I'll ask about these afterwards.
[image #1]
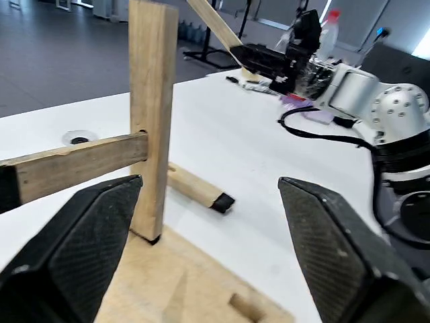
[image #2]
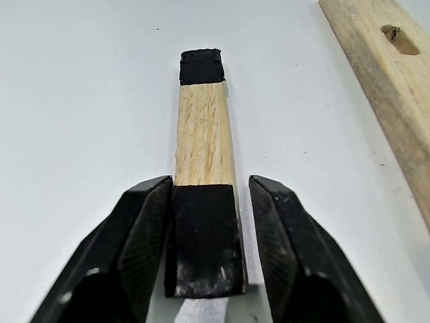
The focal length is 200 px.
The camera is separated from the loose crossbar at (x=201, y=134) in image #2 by 0.104 m.
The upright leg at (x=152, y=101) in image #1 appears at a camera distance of 0.182 m.
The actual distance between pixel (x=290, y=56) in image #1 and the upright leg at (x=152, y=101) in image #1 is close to 0.192 m.
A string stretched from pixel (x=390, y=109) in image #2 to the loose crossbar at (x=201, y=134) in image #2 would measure 0.103 m.
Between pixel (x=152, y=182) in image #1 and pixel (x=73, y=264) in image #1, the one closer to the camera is pixel (x=73, y=264) in image #1.
